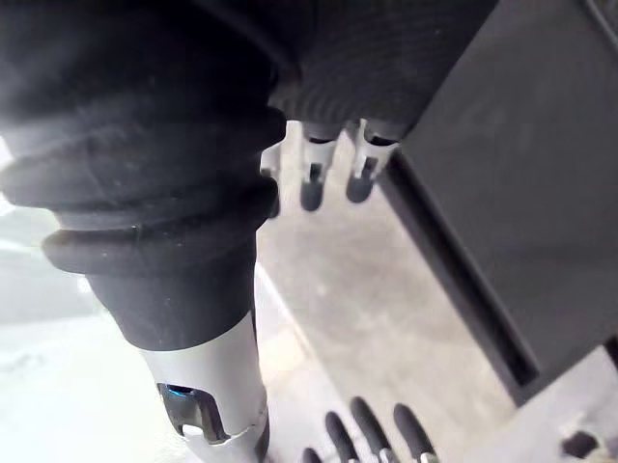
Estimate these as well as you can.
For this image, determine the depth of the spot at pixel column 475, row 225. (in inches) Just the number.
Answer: 12.9
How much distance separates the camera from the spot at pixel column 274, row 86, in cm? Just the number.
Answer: 6.3
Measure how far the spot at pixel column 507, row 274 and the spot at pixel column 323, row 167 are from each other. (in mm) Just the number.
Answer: 279
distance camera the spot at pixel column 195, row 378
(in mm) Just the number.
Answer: 68
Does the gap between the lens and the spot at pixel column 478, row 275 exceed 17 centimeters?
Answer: yes
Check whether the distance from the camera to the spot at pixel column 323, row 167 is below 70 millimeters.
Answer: no
